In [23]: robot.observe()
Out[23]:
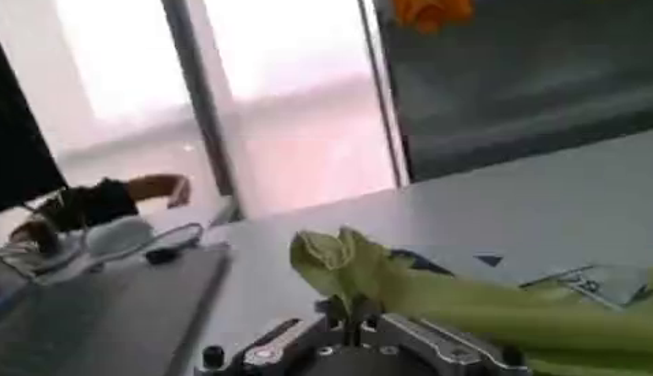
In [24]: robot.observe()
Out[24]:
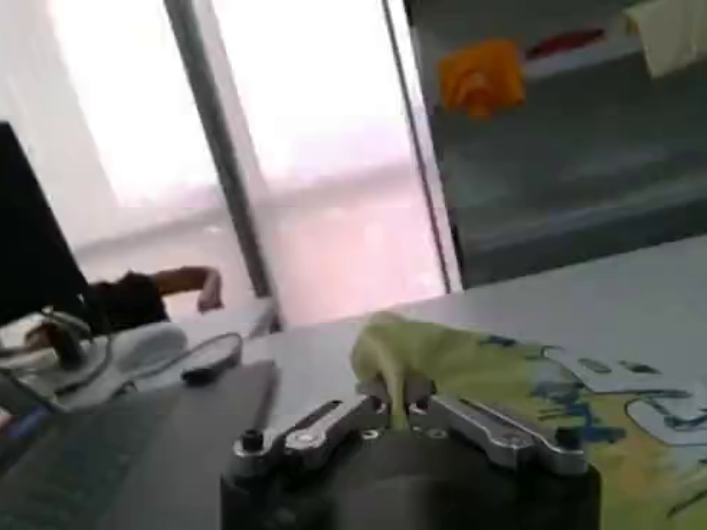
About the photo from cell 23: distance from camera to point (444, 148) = 4 ft
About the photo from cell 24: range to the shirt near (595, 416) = 1 ft
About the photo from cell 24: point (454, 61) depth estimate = 4 ft
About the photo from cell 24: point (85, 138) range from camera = 6 ft
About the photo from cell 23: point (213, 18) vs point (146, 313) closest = point (146, 313)
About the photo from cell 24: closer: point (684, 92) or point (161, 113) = point (684, 92)
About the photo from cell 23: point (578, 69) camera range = 5 ft
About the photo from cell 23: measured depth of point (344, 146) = 6 ft
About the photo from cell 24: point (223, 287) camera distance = 6 ft
